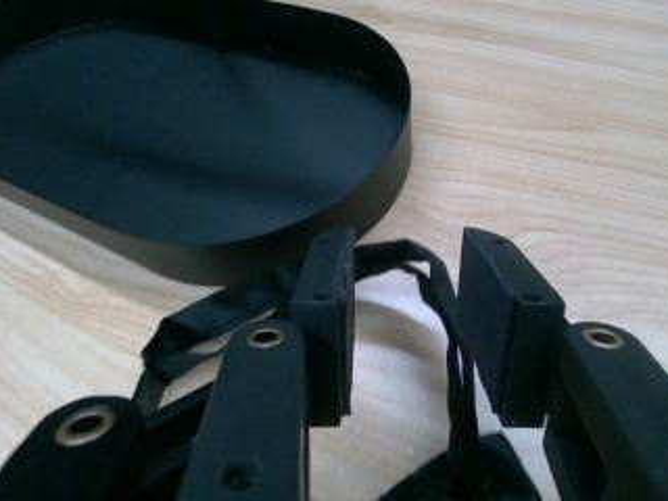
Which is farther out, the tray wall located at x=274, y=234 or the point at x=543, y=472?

tray wall located at x=274, y=234

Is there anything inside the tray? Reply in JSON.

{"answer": "no"}

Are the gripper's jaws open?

Yes, there is a gap between the jaws.

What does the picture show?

A black gripper with open jaws is over a black strap-like item on a light wood-grain surface, next to an empty black tray with rounded ends.

